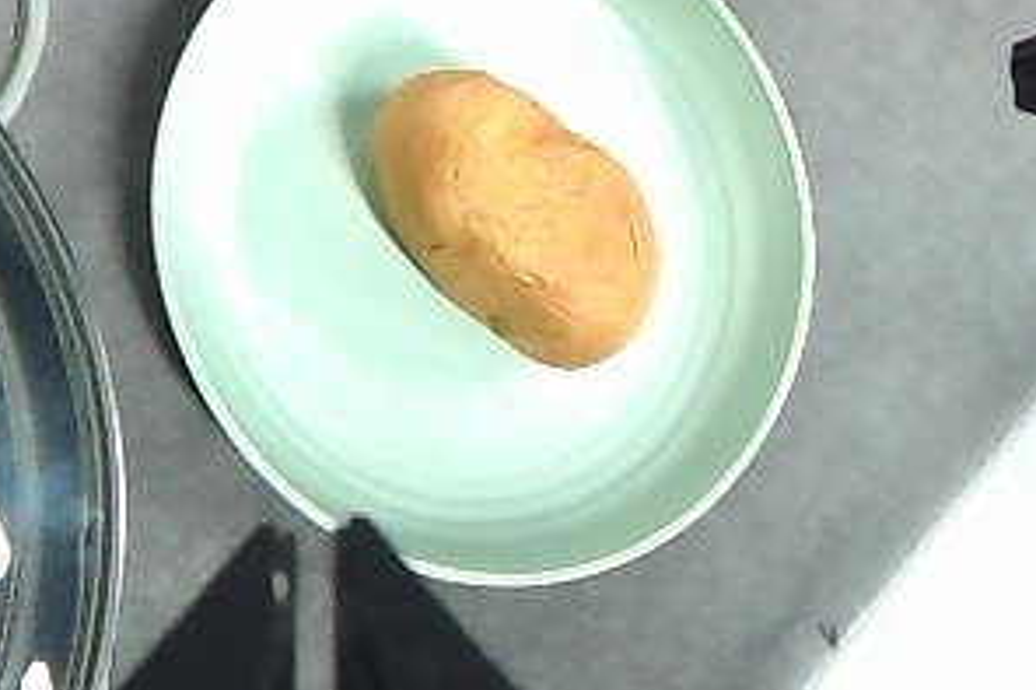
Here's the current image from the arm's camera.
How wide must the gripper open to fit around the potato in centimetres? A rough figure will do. 6
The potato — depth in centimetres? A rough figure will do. 43
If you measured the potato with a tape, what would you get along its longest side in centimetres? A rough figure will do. 9
